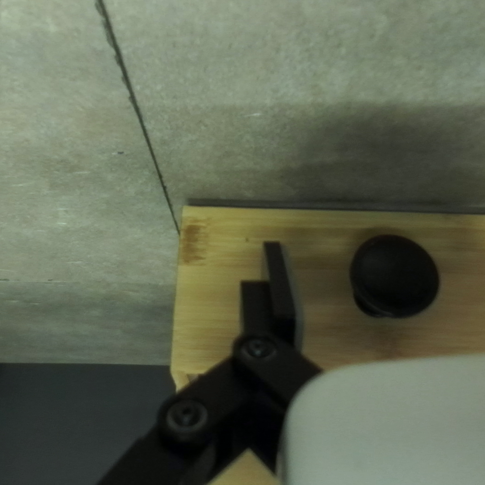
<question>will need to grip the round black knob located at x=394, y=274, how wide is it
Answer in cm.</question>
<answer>3.1 centimeters</answer>
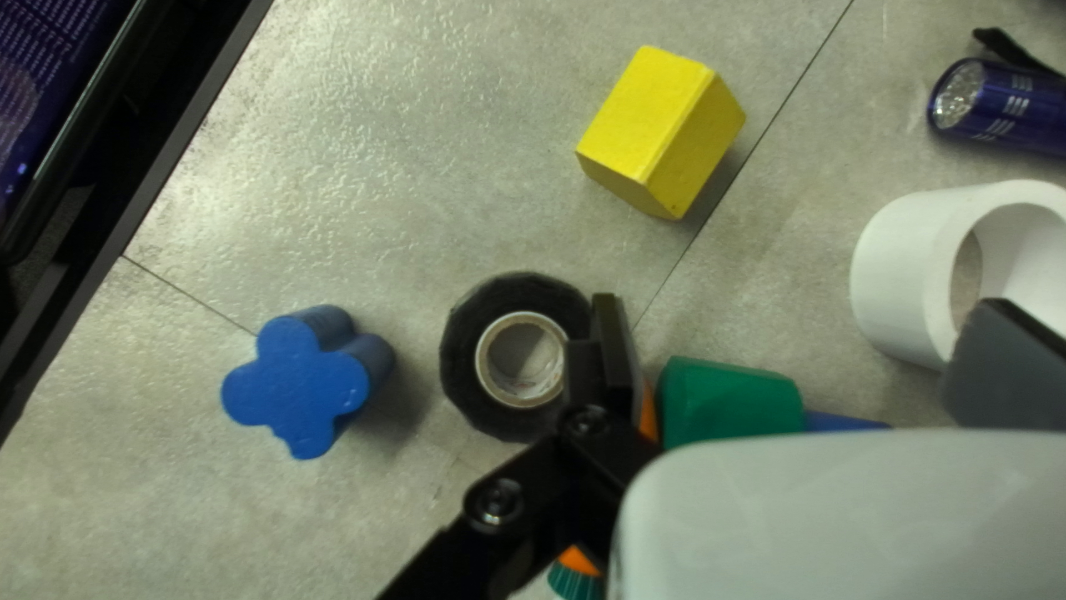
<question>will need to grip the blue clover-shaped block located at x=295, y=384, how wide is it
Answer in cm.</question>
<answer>3.6 centimeters</answer>
